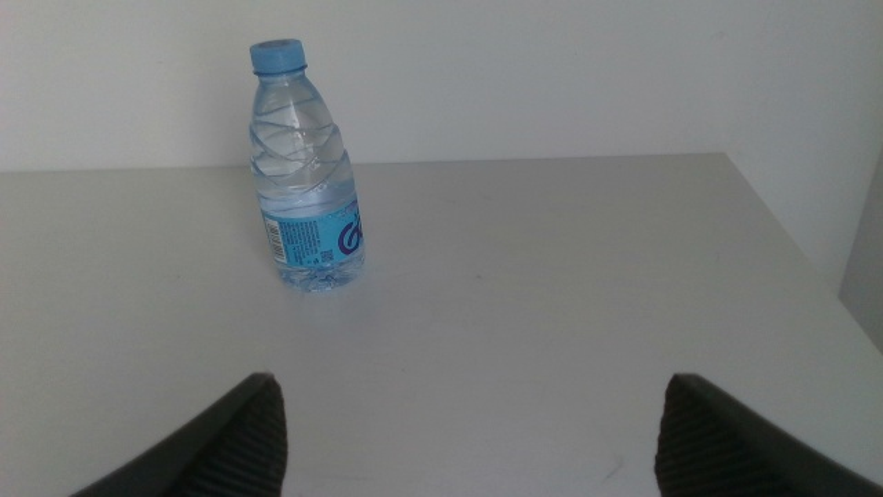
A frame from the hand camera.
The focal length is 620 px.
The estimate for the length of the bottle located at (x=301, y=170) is 6.5 in.
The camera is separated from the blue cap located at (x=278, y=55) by 14.1 in.
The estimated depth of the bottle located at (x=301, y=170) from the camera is 14.9 in.
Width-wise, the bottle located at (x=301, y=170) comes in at 2.4 in.
